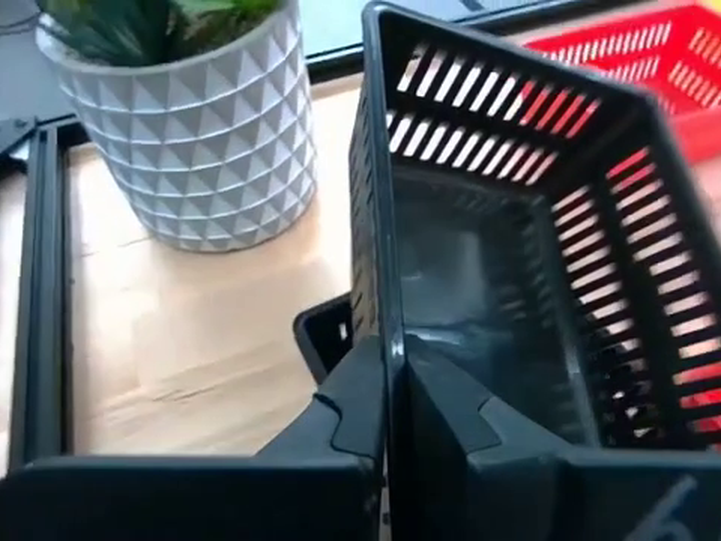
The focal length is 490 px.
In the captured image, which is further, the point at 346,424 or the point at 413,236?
the point at 413,236

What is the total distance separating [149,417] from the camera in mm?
265

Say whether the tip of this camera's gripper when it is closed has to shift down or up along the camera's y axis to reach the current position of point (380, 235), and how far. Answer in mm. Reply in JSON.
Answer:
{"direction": "up", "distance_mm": 28}

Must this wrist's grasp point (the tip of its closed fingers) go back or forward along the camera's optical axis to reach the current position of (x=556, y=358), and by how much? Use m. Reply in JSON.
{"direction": "forward", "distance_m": 0.065}

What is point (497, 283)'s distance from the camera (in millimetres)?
182

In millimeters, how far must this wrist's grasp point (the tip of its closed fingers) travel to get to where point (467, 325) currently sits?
67

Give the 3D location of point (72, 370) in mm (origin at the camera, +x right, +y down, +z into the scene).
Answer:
(-166, 58, 274)

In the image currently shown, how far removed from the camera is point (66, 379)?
265mm

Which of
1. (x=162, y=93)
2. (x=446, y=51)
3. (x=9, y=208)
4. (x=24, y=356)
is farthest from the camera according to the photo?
(x=9, y=208)

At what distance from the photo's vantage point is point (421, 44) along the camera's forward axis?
0.158 meters

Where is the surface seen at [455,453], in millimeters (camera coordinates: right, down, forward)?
(12, 23, 62)

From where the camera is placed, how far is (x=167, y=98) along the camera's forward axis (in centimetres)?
22.7

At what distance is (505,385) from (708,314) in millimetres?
63

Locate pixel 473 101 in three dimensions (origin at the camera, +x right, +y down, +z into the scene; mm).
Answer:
(41, -61, 175)

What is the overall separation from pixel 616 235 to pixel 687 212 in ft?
0.082

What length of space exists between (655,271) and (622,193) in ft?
0.108

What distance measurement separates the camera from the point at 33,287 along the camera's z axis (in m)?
0.290

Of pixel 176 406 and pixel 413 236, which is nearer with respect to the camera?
pixel 413 236

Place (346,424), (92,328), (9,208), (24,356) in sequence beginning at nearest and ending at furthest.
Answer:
(346,424) < (24,356) < (92,328) < (9,208)

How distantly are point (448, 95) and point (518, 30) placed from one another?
1.206ft

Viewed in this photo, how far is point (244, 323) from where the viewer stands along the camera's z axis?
300 mm

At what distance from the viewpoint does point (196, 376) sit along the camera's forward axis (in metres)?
0.281

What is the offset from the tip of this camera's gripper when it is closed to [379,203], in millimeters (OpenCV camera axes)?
(-3, -35, 4)

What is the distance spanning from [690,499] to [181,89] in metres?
0.242

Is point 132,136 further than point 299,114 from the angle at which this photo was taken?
No

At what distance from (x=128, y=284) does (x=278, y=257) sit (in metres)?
0.101

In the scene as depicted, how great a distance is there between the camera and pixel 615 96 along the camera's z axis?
0.177 metres
